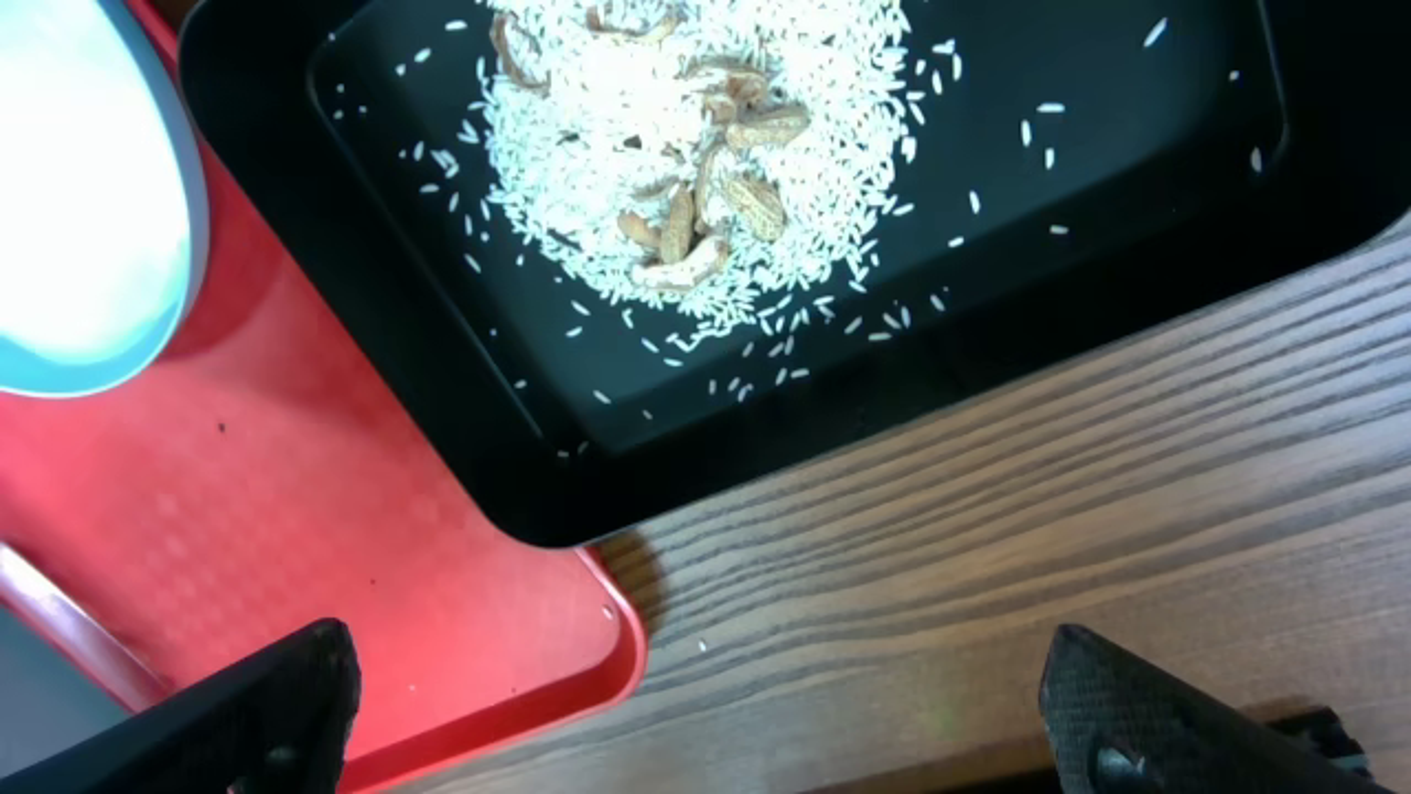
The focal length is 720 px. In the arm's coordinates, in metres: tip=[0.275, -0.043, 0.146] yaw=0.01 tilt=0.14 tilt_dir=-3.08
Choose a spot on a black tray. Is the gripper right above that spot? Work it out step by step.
Black tray: at (1193, 228)
Spot straight below the gripper: (768, 304)
Error right in the image ≈ 0.119 m
Error up in the image ≈ 0.031 m
Image right, in the arm's axes = (cos(yaw), sin(yaw)) = (cos(0.01), sin(0.01)) = (1.000, 0.010)
Image up, in the arm's axes = (-sin(yaw), cos(yaw)) = (-0.010, 1.000)
Move = error right × image right + error up × image up = 0.119 × (1.000, 0.010) + 0.031 × (-0.010, 1.000) = (0.119, 0.032) m
Target = tip + move = (0.275, -0.043) + (0.119, 0.032) = (0.394, -0.011) m
Distance to move = √(0.119² + 0.032²) = 0.123 m
Lined up (within 0.02 m)? 0.123 ≥ 0.02, so no
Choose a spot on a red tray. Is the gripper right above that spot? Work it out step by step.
Red tray: at (237, 503)
Spot straight below the gripper: (768, 304)
Error right in the image ≈ -0.230 m
Error up in the image ≈ -0.105 m
Image right, in the arm's axes = (cos(yaw), sin(yaw)) = (cos(0.01), sin(0.01)) = (1.000, 0.010)
Image up, in the arm's axes = (-sin(yaw), cos(yaw)) = (-0.010, 1.000)
Move = error right × image right + error up × image up = -0.230 × (1.000, 0.010) + (-0.105) × (-0.010, 1.000) = (-0.229, -0.107) m
Target = tip + move = (0.275, -0.043) + (-0.229, -0.107) = (0.046, -0.150) m
Distance to move = √((-0.229)² + (-0.107)²) = 0.253 m
Lined up (within 0.02 m)? 0.253 ≥ 0.02, so no
